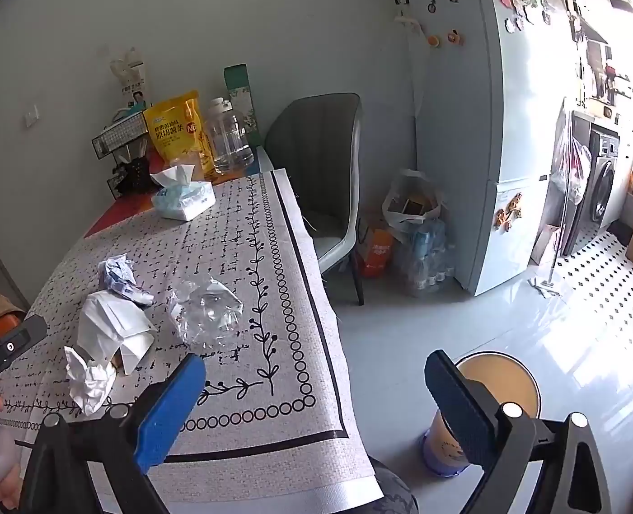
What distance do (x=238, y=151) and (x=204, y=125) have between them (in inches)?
5.41

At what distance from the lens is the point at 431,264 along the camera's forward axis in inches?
45.48

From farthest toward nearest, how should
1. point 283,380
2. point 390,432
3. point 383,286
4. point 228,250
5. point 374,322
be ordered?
point 383,286 > point 374,322 > point 390,432 > point 228,250 > point 283,380

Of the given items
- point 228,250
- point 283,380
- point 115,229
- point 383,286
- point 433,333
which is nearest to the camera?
point 283,380

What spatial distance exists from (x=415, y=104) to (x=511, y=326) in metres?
1.10

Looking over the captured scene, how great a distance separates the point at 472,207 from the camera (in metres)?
0.99

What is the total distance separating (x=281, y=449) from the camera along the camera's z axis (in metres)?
0.17

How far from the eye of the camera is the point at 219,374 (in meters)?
0.23

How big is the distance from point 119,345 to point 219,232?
0.27 metres

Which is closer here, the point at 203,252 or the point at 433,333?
the point at 203,252

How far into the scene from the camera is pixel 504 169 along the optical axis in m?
0.79

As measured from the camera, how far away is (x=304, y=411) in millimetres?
194

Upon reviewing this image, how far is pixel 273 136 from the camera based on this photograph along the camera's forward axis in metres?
1.06

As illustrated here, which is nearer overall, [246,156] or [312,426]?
[312,426]

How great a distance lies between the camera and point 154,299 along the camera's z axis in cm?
33.6

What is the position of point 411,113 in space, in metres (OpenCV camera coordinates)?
(0.449, -0.689, 1.143)

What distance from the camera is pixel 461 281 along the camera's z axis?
1.21 meters

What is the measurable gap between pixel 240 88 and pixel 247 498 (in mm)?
1138

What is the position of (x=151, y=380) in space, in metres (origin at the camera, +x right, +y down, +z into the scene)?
(-0.171, 0.125, 0.228)

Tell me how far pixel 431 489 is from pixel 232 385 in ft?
2.60

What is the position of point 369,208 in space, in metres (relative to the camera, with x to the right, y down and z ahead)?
(0.270, -0.245, 1.379)

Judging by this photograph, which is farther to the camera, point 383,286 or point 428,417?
point 383,286

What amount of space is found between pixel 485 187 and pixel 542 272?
0.77 meters
